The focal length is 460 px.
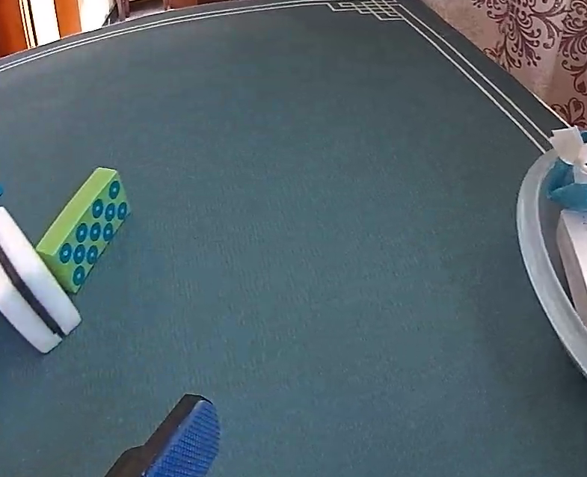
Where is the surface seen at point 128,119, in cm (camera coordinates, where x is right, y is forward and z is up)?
(-12.4, 31.5, 8.5)

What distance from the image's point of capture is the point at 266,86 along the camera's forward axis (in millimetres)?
339

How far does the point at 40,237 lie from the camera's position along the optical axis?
242 millimetres

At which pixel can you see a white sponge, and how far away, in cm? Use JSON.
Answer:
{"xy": [19, 289], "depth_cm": 16.6}

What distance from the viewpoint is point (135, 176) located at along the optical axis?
0.891 feet

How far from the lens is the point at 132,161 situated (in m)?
0.28

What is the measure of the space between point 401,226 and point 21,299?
0.19 meters

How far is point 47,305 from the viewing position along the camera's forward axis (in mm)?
180

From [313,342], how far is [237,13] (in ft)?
1.26

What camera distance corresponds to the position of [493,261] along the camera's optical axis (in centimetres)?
21.8

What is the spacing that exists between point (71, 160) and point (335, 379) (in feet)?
0.75

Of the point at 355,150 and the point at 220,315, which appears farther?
the point at 355,150

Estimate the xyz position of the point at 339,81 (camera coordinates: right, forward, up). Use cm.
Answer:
(3.1, 34.3, 12.1)

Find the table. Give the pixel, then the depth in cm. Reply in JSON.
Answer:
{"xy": [329, 226], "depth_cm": 23.8}

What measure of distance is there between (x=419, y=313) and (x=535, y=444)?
78 millimetres

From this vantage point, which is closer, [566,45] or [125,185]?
[125,185]

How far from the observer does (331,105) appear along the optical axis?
0.32 metres

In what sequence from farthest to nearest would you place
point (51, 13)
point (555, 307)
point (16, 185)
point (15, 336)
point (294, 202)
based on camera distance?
1. point (51, 13)
2. point (16, 185)
3. point (294, 202)
4. point (15, 336)
5. point (555, 307)

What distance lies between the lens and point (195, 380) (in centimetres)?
18.2
